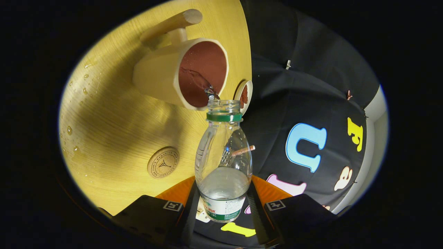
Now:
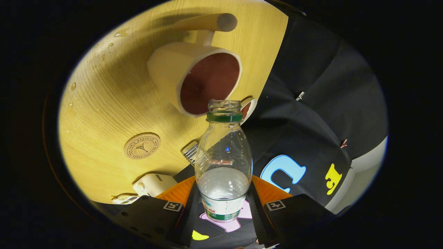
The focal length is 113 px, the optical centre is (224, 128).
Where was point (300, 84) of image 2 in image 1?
[283, 54]
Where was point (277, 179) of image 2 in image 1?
[303, 149]
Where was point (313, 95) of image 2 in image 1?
[299, 60]
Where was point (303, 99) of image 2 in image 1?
[292, 66]
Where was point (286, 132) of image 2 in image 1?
[292, 102]
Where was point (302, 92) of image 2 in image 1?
[288, 60]
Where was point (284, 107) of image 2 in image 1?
[278, 79]
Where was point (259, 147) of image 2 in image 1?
[271, 124]
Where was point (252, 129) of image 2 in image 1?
[258, 111]
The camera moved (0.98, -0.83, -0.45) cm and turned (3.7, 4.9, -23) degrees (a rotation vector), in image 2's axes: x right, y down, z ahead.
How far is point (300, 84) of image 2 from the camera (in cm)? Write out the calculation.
In image 1: (283, 54)
Lens distortion: too large to triangulate
Depth by eye ≈ 68.4 cm
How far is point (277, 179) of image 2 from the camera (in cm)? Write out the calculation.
In image 1: (303, 149)
Lens distortion: too large to triangulate
Depth by eye ≈ 55.2 cm
